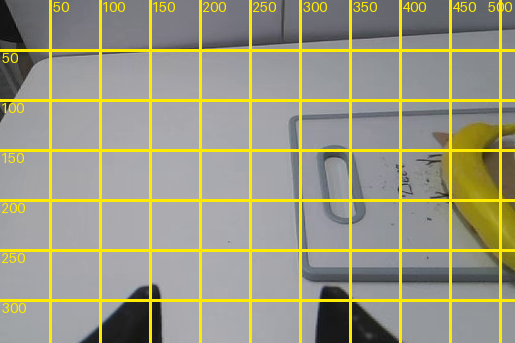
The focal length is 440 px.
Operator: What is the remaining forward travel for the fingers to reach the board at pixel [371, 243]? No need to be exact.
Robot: Approximately 27 cm.
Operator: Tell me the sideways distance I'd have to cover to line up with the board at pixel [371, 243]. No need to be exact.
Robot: 13 cm right.
